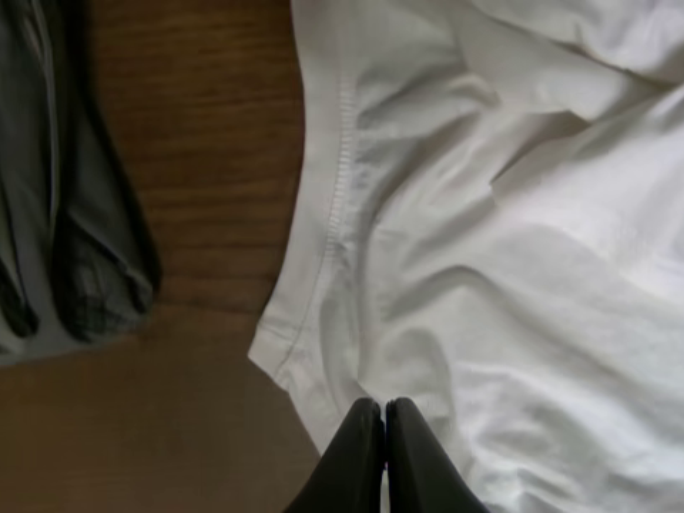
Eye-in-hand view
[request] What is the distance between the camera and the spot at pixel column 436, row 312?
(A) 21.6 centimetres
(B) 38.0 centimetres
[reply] A
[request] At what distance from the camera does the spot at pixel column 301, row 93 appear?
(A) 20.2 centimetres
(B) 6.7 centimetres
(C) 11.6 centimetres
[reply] A
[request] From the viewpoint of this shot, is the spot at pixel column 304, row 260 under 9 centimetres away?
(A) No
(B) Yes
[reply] A
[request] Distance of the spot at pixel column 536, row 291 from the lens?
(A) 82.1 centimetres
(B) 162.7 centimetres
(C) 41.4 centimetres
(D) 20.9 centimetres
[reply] D
